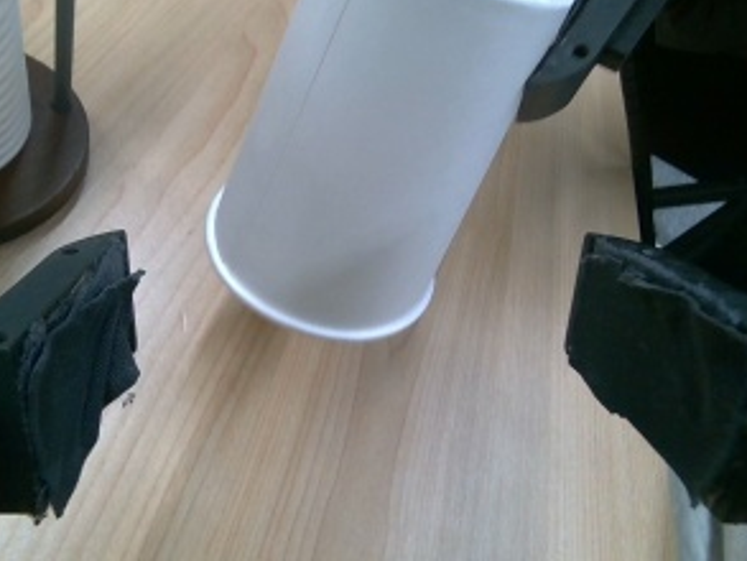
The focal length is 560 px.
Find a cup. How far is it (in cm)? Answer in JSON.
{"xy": [424, 26], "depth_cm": 11.7}
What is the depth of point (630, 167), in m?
0.361
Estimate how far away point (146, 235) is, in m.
0.221
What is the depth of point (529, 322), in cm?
25.6
